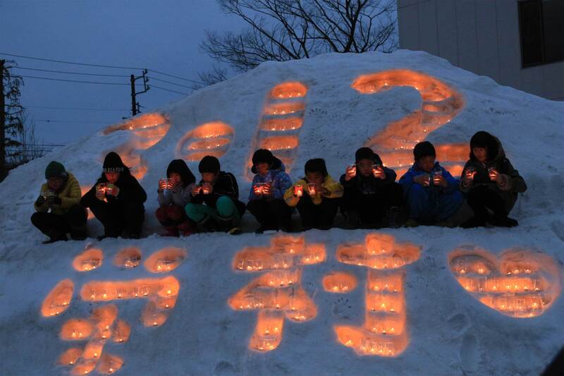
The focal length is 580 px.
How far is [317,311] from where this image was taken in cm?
450

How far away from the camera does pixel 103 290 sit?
514cm

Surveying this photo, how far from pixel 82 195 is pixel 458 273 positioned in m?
4.49

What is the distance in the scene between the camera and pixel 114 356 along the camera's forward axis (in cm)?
456

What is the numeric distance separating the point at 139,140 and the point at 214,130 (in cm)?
112

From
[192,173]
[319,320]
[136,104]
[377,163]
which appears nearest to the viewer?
[319,320]

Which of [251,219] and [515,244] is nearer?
[515,244]

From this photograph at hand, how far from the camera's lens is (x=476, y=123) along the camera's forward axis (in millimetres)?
6352

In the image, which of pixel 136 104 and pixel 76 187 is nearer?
pixel 76 187

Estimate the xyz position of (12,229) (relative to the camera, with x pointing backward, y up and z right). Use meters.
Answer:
(-6.66, -0.47, -3.07)

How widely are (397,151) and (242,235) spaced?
2133 mm

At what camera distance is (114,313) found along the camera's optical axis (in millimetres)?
4898

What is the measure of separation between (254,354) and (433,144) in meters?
3.13

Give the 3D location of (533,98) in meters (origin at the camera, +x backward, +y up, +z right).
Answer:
(-7.28, 1.12, 3.13)

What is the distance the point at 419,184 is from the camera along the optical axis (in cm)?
520

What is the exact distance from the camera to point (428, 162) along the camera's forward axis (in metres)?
5.32

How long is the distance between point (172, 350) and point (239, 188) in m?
2.20

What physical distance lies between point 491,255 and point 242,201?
2561mm

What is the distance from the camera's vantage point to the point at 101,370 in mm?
4488

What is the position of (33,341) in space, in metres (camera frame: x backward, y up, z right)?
(-4.93, -1.30, -2.10)

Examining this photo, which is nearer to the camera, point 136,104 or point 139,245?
point 139,245

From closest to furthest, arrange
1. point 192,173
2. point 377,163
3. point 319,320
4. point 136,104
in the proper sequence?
point 319,320, point 377,163, point 192,173, point 136,104

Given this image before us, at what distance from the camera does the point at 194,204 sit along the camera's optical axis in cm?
552
